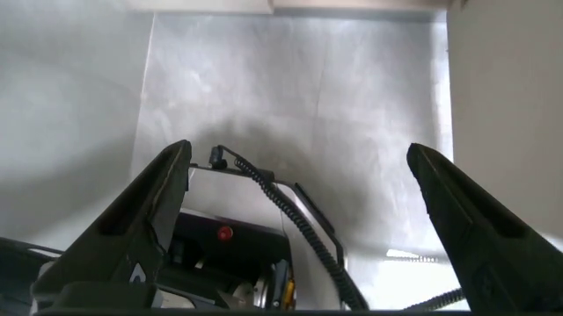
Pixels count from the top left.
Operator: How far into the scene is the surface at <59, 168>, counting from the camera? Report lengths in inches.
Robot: 27.9 inches
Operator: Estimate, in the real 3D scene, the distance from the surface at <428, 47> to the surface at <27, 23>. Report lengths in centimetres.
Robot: 91.0 centimetres
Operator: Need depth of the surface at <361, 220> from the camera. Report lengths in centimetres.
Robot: 78.0 centimetres
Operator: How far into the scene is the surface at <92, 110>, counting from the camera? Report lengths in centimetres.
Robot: 76.7 centimetres
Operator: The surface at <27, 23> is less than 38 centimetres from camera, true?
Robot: no
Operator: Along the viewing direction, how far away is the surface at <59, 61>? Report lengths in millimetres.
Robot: 657 millimetres
